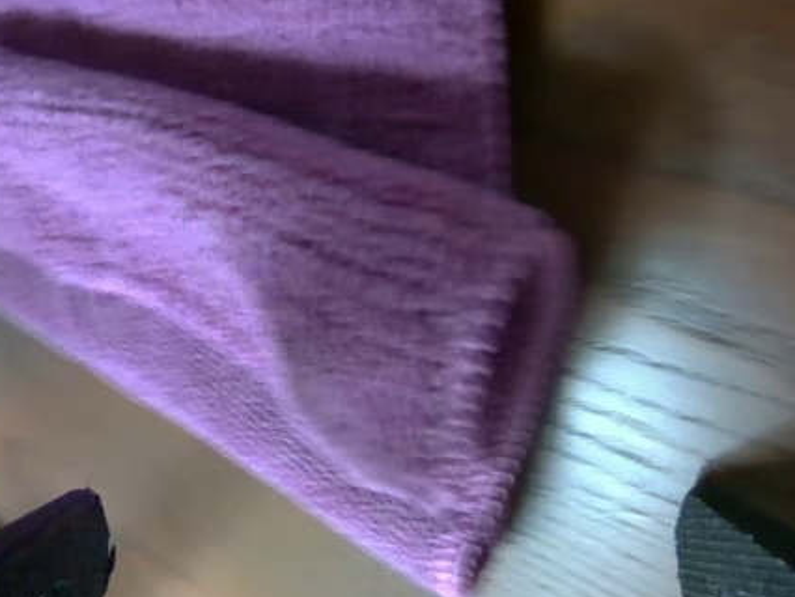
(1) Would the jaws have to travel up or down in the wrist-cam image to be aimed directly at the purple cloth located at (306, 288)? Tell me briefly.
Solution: Up, in its own frame.
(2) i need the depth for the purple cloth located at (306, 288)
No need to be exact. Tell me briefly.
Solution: It's roughly 0.10 m from the lens.
